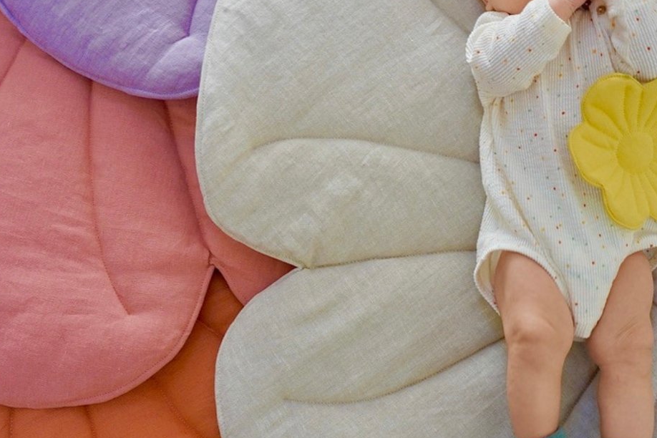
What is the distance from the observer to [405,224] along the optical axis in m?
1.13

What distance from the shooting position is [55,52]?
1271 millimetres

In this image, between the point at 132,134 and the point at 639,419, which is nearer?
the point at 639,419

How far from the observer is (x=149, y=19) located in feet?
4.09

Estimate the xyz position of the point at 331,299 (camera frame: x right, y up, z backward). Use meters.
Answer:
(0.00, -0.11, -1.11)

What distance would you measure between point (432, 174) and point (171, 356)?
0.43m

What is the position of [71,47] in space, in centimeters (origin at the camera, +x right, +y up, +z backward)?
(-38, 26, -126)

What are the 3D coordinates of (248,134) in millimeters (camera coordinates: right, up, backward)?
(-107, 114, -1135)

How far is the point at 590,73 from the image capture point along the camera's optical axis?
3.65 ft

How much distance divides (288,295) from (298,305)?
0.02 meters

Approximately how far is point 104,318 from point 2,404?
176 mm

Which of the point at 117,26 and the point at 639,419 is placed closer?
the point at 639,419

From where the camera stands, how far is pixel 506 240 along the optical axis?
1.06 metres

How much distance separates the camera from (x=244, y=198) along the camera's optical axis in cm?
113

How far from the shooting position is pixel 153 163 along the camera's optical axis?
49.4 inches

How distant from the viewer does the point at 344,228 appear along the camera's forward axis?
1.12 meters

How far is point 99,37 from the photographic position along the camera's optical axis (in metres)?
1.24

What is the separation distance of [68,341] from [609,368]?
27.1 inches

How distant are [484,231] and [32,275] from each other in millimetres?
610

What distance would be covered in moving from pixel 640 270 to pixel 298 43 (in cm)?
54

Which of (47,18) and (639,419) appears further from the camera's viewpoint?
(47,18)
